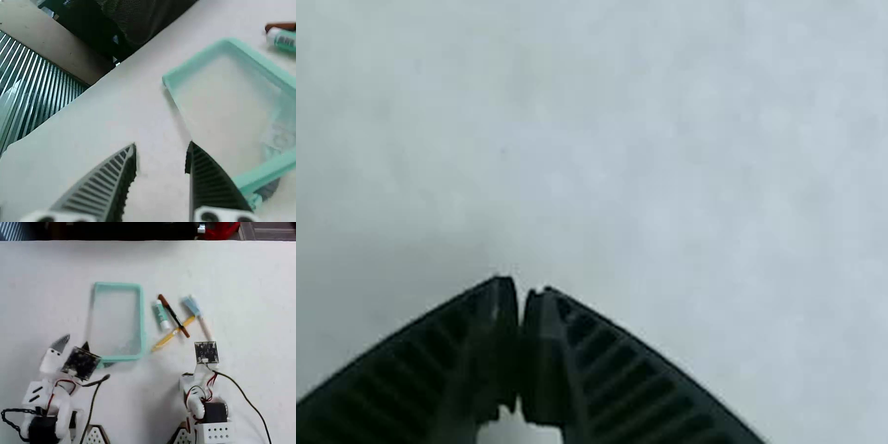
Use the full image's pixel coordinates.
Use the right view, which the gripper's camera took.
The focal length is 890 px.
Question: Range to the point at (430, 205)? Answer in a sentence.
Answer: Looking through the camera, the point at (430, 205) is about 14.3 centimetres away.

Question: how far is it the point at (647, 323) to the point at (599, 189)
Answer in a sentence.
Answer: The 3D distance between the point at (647, 323) and the point at (599, 189) comes to 2.2 centimetres.

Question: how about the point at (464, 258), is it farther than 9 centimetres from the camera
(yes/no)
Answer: Yes

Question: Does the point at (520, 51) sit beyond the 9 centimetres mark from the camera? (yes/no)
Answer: Yes

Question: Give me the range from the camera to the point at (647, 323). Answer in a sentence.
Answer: Measured from the camera, the point at (647, 323) is 14.2 centimetres away.

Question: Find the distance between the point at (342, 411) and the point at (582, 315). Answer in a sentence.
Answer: Measured point to point, the point at (342, 411) and the point at (582, 315) are 3.6 centimetres apart.

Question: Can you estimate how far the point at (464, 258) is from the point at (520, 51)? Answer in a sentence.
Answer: The point at (520, 51) and the point at (464, 258) are 3.5 centimetres apart.

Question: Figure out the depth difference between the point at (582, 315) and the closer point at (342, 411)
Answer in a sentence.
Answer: From the viewpoint, the point at (582, 315) is farther than the point at (342, 411) by approximately 2.2 centimetres.

